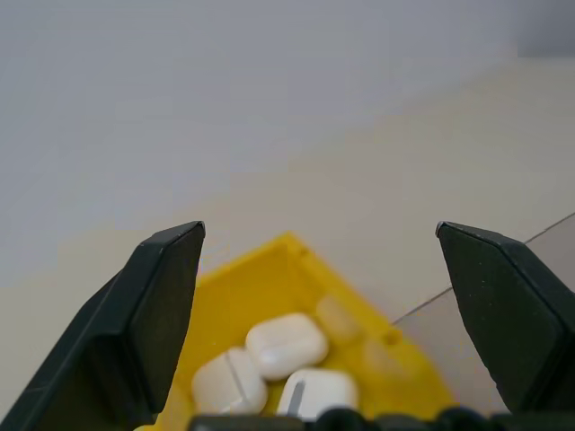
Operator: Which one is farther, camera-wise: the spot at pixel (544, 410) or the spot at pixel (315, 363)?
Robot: The spot at pixel (315, 363).
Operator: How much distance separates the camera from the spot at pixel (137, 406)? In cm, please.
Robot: ~6.6 centimetres.
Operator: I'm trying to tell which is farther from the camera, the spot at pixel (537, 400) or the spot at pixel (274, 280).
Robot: The spot at pixel (274, 280).
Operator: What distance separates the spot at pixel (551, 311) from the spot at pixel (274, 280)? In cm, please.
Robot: ~19.1 centimetres.
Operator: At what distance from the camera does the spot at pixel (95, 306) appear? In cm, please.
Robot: ~6.2 centimetres.
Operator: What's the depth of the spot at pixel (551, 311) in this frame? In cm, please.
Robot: ~6.1 centimetres.
